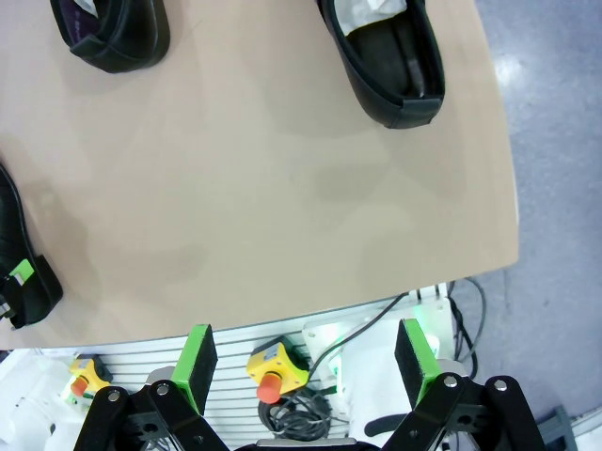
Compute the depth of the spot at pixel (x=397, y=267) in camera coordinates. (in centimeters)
34.4 cm from the camera.
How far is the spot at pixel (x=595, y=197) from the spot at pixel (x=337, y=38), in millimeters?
They're about 1504 mm apart.
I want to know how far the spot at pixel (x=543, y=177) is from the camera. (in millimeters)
I'd estimate 1068 mm.
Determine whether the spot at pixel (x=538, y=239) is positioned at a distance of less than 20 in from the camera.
No
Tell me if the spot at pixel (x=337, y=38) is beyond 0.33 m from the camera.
No
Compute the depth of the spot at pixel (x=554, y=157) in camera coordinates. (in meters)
It's about 1.034 m away.
